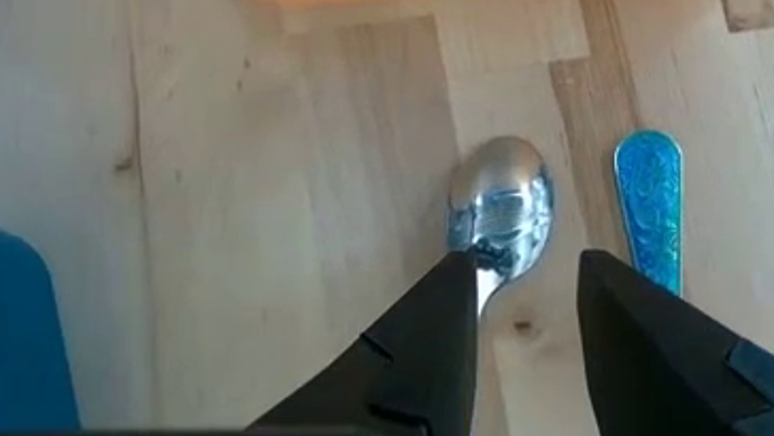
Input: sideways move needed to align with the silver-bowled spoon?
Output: left 0.4 cm
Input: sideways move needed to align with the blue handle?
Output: right 3.8 cm
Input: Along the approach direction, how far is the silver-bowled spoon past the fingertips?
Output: 8.4 cm
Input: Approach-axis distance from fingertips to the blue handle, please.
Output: 8.7 cm
